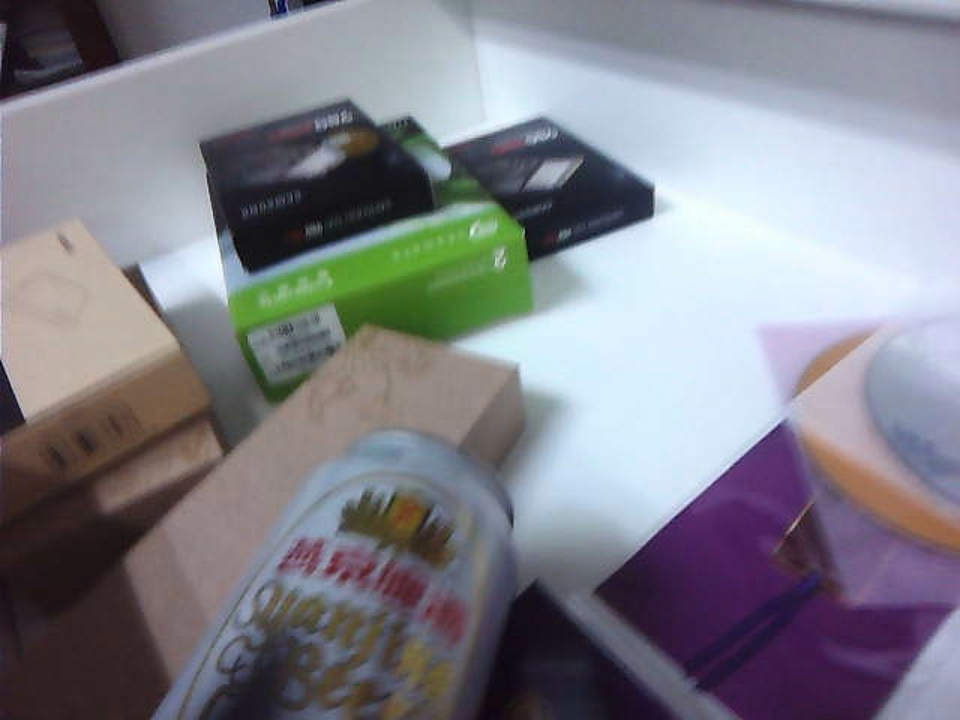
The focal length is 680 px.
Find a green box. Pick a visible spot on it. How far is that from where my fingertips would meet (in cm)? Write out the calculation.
Where the fingertips would meet: at (424, 623), depth ~ 9.6 cm
Green box: at (392, 287), depth ~ 31.2 cm
Forward = object depth - fingertip depth = 31.2 - 9.6 = 21.6 cm
Right of the fingertips ~ -3.5 cm
Down from the fingertips ~ -7.0 cm
Distance = sqrt(forward**2 + right**2 + down**2) = sqrt(21.6**2 + (-3.5)**2 + (-7.0)**2) = 23.0 cm
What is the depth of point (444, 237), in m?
0.327
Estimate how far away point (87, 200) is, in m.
0.414
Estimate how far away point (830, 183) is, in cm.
33.0
